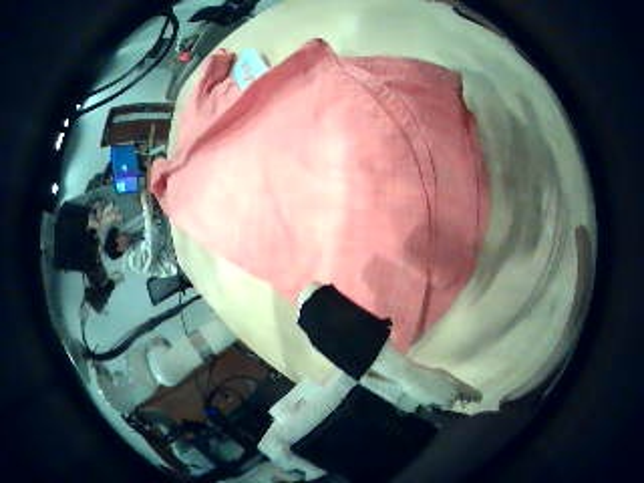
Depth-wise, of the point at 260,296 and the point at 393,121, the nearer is the point at 393,121.
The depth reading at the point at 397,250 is 9.0 centimeters.
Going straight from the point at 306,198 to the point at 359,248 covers 5.5 centimeters.
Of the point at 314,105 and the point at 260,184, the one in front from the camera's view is the point at 314,105.
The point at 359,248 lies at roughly 10.4 centimeters from the camera.
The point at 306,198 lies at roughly 11.7 centimeters from the camera.
